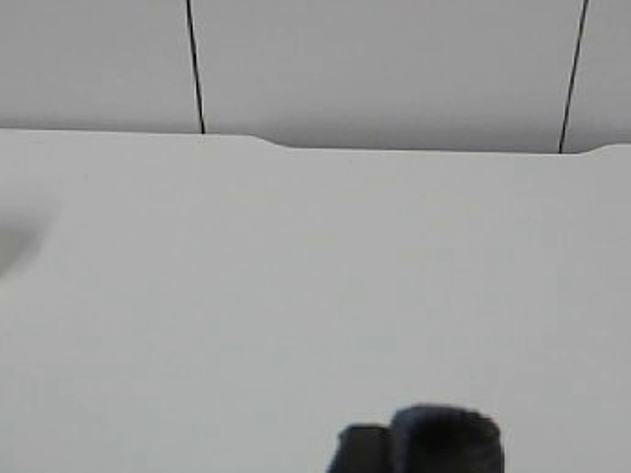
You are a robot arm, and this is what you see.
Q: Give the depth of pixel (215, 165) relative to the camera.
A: 38.6 inches
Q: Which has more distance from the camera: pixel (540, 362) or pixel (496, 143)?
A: Pixel (496, 143)
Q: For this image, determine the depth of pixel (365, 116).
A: 40.2 inches
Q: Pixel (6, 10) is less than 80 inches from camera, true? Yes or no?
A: Yes
